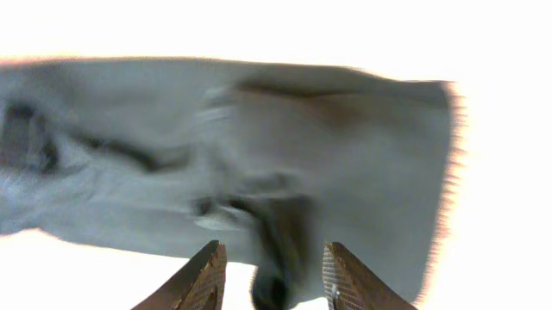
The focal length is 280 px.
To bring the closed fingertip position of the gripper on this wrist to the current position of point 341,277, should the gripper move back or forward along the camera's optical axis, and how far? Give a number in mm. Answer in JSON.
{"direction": "back", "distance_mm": 20}

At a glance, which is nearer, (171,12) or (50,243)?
(171,12)

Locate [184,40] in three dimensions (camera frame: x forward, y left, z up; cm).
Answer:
(18.4, 5.9, 7.5)

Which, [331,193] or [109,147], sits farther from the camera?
[109,147]

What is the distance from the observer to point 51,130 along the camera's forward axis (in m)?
0.22

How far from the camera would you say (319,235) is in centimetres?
21.0

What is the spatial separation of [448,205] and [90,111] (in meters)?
0.27

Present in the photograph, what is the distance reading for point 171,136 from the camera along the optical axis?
0.21 meters

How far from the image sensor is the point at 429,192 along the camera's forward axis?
0.19m

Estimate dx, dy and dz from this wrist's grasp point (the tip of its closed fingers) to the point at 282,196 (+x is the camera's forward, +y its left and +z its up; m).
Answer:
(0.108, -0.007, 0.004)

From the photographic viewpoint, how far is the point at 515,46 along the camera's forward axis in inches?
5.88

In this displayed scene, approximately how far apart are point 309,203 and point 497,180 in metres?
0.12

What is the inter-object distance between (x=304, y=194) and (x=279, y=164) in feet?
0.10

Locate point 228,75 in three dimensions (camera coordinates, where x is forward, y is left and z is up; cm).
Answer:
(18.6, 3.0, 5.2)

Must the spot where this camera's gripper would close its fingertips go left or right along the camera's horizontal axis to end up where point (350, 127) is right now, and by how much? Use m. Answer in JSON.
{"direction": "right", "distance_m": 0.049}

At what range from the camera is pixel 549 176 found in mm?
168

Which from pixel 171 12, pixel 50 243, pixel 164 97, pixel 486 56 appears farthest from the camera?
pixel 50 243

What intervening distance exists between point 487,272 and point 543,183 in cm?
7.3

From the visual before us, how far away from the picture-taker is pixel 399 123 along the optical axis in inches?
6.85

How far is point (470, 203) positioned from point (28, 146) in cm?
33.8

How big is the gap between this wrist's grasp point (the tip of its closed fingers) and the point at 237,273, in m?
0.17

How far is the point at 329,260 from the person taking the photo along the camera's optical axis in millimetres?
88

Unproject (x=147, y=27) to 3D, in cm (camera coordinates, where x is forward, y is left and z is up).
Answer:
(18.6, 8.4, 8.4)

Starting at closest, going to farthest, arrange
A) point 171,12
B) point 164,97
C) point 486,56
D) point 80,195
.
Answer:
point 486,56 < point 171,12 < point 164,97 < point 80,195

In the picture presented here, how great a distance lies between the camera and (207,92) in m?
0.19

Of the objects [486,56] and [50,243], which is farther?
[50,243]

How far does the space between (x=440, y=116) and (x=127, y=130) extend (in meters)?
0.22
